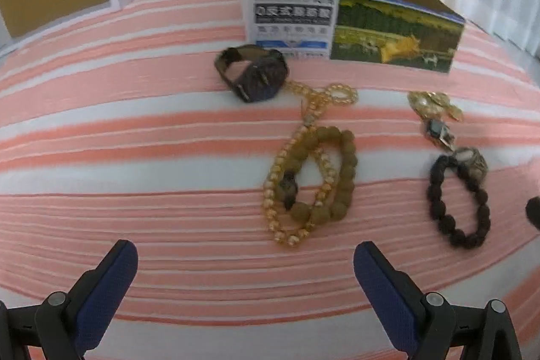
Input: Suppose the lens faces south horizontally: is the open cardboard box near (352,23) more to the east or west of the image centre?
Output: west
Input: Which border of the frame, left or right, lies nearest the open cardboard box near (352,23)?
Output: right
